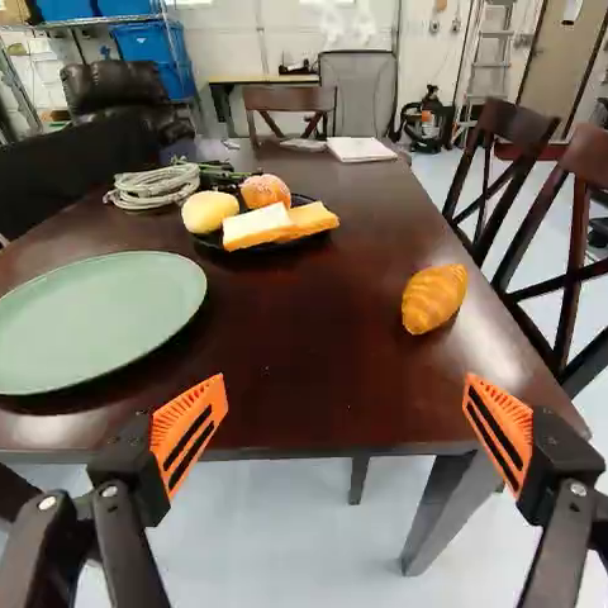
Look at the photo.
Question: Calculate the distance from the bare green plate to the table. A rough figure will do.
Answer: About 286 millimetres, straight-line.

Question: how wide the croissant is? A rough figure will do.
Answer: I'd estimate 72 millimetres.

